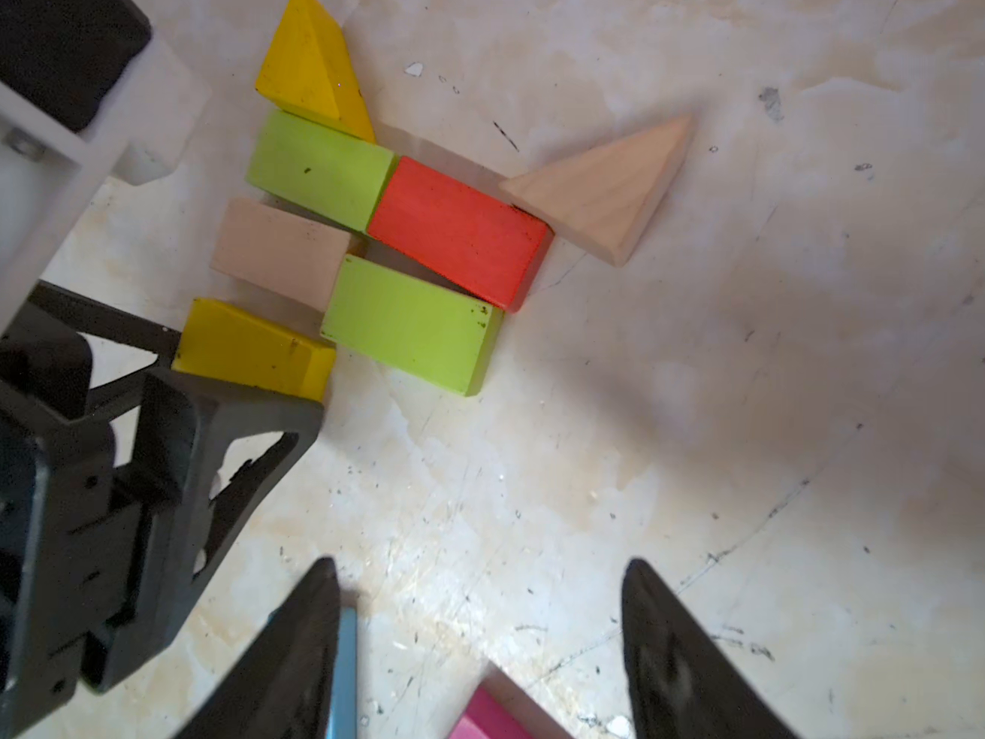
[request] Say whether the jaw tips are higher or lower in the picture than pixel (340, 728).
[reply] higher
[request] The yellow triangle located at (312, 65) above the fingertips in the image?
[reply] yes
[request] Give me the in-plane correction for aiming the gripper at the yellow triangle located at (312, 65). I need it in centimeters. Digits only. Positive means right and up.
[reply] -5.8, 7.9
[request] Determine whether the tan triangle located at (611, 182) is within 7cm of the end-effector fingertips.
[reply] no
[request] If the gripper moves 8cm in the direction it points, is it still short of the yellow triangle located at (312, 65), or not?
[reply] yes
